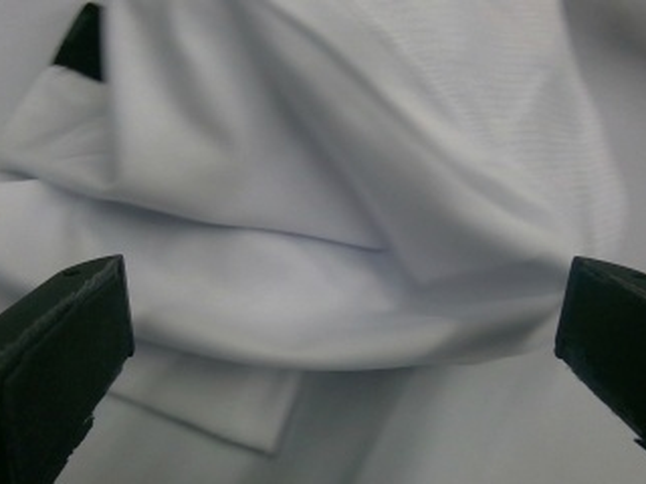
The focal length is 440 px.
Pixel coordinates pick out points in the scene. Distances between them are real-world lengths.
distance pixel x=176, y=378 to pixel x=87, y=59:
124 mm.
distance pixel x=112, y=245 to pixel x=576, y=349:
110 mm.
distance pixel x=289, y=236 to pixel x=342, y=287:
22 mm.
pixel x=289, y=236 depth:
134 mm.
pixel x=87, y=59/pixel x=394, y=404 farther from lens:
Pixel x=87, y=59.
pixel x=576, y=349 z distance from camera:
84 mm.
